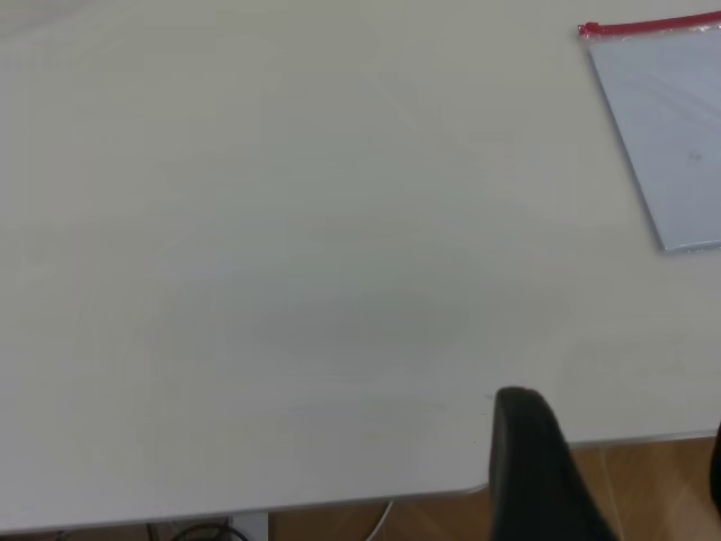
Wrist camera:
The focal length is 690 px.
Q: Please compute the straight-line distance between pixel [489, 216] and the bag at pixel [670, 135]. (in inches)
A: The distance is about 6.5 in.
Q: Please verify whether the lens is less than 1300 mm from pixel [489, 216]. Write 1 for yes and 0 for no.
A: 1
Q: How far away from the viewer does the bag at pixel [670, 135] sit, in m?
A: Close to 0.566 m.
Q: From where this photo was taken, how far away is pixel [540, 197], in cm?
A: Approximately 55.2 cm.
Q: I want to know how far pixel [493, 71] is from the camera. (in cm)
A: The camera is 60.8 cm from pixel [493, 71].
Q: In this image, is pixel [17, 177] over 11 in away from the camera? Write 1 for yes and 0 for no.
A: 1
